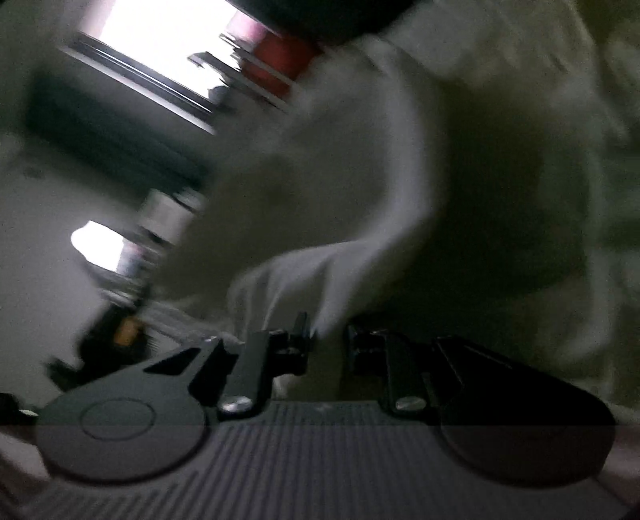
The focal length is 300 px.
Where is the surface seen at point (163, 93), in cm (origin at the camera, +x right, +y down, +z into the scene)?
(-107.3, -105.0, 154.7)

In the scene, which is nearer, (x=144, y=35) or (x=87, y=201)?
(x=144, y=35)

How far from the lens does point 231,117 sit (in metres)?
1.623

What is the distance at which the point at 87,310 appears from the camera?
1.291 metres

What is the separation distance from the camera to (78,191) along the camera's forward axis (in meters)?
1.579

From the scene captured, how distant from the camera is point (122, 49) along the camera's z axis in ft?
4.214

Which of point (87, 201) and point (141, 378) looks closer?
point (141, 378)

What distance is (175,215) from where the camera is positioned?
1462 mm

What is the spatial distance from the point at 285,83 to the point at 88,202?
1661 millimetres

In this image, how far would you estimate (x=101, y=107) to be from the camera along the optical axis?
142.7 cm

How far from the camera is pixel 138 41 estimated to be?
127.8cm

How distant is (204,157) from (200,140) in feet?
0.417

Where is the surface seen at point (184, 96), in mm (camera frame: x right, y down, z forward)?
(-932, -1029, 1611)

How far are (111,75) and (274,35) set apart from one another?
1223 millimetres

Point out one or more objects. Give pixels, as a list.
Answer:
- window (159,36)

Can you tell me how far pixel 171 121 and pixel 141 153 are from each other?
32.3cm

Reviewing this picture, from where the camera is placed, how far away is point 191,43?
1.383 m
